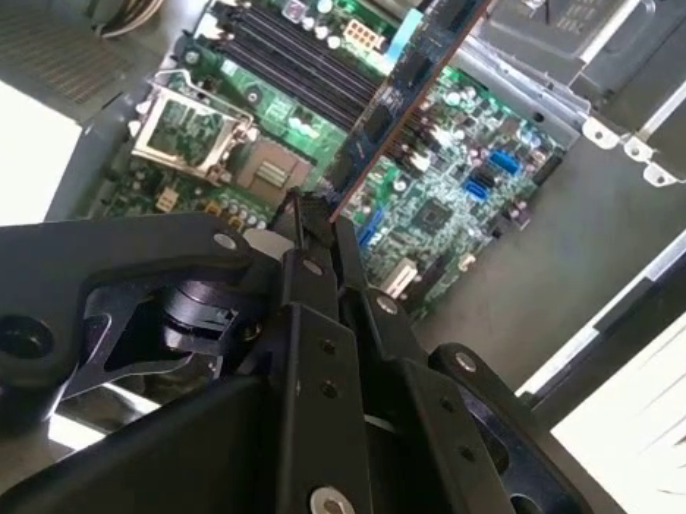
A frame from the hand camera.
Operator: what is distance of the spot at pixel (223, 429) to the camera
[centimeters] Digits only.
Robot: 7.5
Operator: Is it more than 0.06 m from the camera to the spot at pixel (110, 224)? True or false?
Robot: true
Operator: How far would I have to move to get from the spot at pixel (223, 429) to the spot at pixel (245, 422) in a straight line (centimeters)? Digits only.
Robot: 0.4
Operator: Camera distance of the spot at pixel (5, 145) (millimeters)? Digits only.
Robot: 224
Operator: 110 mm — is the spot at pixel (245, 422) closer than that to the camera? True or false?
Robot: true
